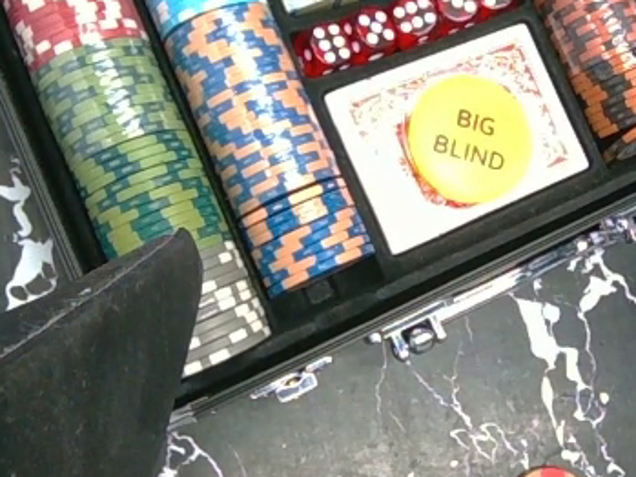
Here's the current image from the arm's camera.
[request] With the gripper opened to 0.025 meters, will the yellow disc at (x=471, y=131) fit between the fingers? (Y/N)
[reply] N.
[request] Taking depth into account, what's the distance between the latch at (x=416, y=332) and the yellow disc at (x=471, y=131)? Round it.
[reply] 0.08 meters.
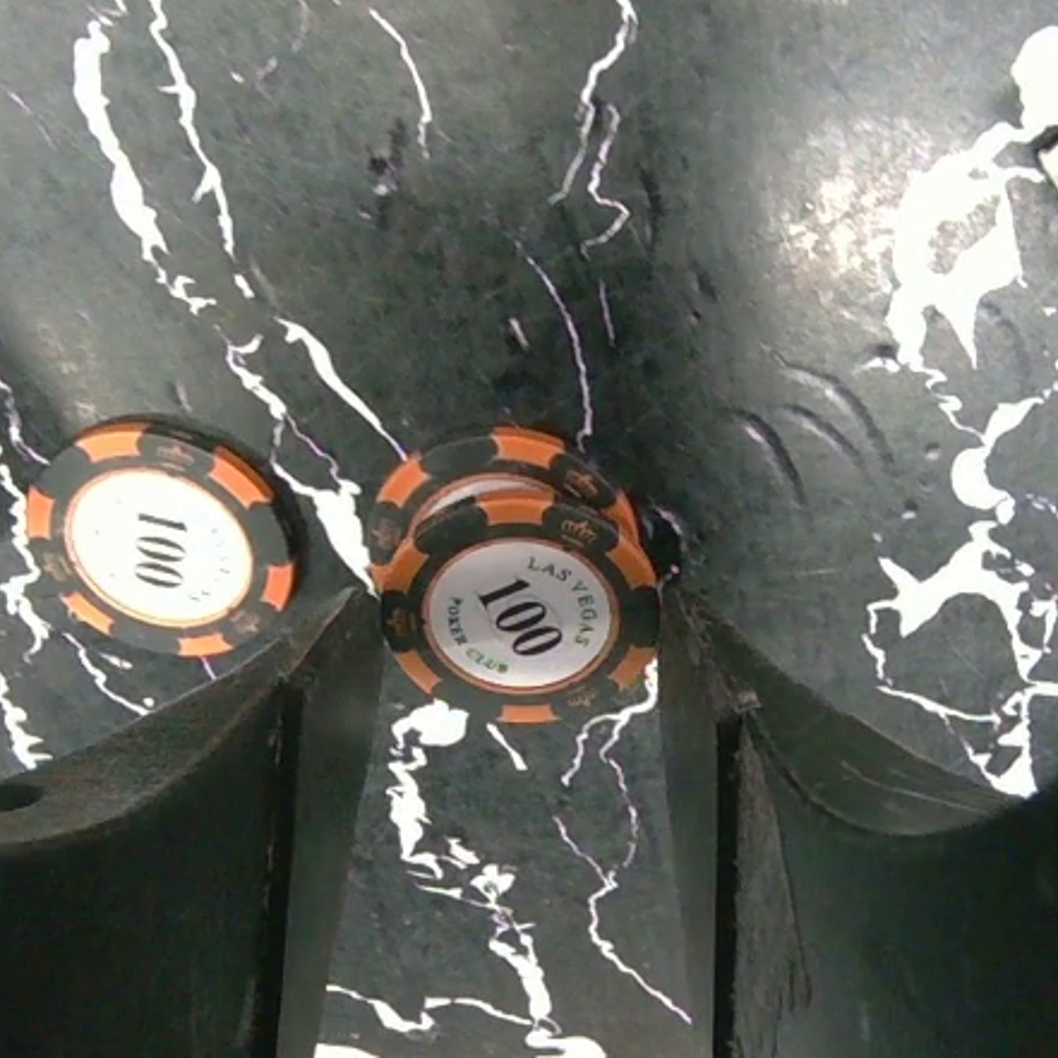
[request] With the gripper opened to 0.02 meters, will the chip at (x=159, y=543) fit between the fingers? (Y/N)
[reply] N.
